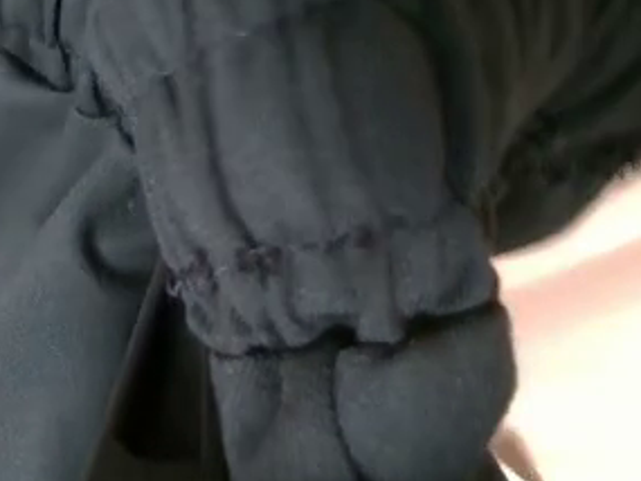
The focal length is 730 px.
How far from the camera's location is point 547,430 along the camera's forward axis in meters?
1.10

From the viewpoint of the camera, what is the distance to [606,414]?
100.9 centimetres

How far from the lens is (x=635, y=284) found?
838mm

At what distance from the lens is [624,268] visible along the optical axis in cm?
82.8
